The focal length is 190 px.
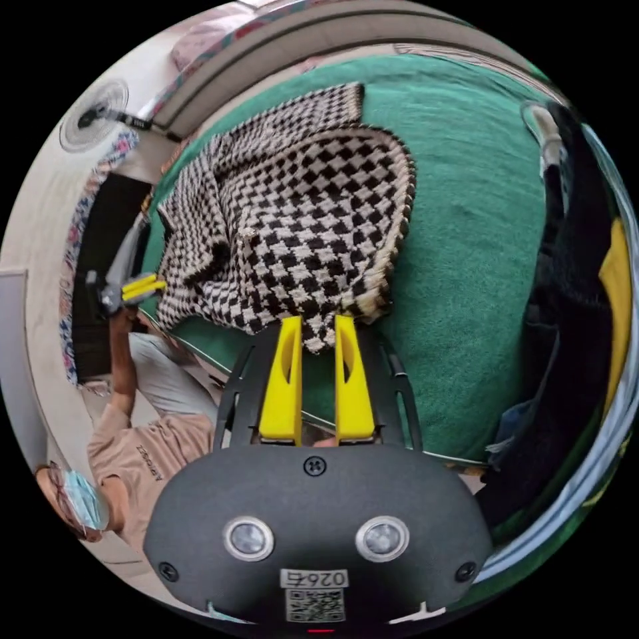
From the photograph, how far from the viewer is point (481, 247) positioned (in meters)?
0.156

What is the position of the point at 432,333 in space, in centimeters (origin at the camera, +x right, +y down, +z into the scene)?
(11.9, 1.0, 18.2)

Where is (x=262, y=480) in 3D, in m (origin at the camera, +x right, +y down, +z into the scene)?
(-0.017, 0.044, 0.040)

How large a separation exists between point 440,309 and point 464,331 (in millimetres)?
36

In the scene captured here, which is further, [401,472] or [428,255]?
[428,255]

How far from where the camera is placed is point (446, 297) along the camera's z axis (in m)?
0.176

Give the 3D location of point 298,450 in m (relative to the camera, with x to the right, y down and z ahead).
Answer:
(-0.007, 0.038, 0.048)

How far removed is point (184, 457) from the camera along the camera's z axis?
32.9 centimetres

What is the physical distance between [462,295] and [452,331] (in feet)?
0.135

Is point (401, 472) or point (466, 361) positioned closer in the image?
point (401, 472)

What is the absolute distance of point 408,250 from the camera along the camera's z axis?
0.190 metres

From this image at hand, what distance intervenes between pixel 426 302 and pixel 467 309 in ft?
0.158

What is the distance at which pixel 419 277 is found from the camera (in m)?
0.187

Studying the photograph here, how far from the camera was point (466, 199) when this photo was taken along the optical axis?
156mm

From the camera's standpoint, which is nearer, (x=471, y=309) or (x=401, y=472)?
(x=401, y=472)

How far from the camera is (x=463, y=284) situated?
0.551ft

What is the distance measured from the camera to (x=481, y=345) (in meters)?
0.157

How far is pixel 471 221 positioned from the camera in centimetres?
15.8

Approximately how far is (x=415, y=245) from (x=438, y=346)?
0.114 metres

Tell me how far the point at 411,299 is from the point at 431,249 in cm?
6.3

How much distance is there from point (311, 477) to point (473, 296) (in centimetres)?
21.9
